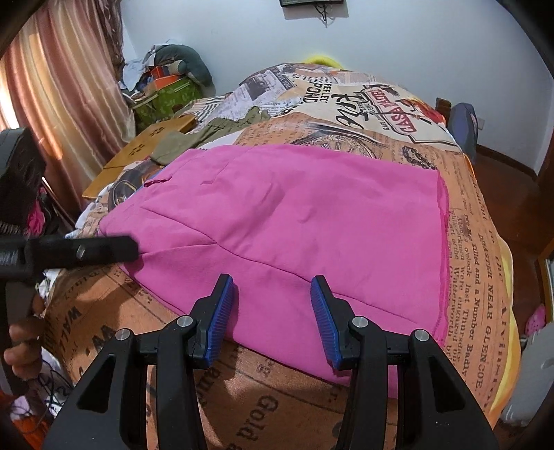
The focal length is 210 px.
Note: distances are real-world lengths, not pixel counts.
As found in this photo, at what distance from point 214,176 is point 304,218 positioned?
9.5 cm

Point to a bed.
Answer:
(467, 222)

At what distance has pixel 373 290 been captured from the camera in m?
0.110

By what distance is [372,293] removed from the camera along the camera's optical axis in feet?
0.354

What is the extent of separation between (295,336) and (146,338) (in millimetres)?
69

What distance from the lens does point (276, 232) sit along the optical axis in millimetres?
143

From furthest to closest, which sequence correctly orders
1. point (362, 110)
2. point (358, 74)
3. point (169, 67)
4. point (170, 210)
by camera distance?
point (169, 67)
point (358, 74)
point (362, 110)
point (170, 210)

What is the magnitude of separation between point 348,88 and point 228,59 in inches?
50.97

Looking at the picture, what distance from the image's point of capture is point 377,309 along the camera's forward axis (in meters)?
0.101

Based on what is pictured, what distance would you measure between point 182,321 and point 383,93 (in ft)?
2.101

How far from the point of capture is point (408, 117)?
0.342 metres

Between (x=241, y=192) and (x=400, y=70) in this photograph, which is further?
(x=400, y=70)

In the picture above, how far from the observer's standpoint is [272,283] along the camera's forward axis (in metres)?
0.118

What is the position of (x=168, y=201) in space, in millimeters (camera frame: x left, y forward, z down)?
(89, 170, -25)

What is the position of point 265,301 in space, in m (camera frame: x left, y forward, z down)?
(0.003, 0.111, 0.039)

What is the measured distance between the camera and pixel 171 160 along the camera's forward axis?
447 millimetres

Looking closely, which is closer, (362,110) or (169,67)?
(362,110)

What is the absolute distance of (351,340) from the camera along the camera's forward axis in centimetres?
6.7
